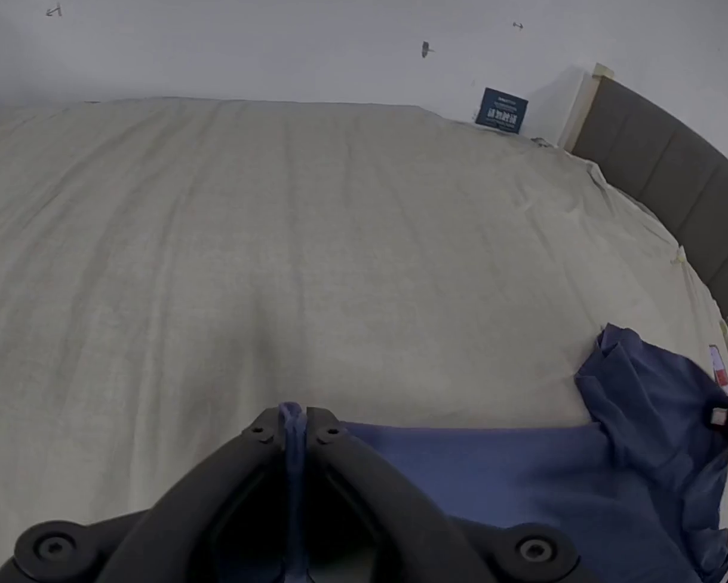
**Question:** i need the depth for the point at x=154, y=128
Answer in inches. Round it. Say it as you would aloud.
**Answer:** nineteen inches

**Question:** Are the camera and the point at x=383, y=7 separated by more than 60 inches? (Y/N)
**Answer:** N

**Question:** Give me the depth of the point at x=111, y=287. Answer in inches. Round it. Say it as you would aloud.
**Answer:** ten inches

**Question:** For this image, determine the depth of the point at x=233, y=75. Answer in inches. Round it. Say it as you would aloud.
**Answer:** twenty-seven inches

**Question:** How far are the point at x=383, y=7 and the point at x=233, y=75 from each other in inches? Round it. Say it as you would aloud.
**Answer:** sixteen inches

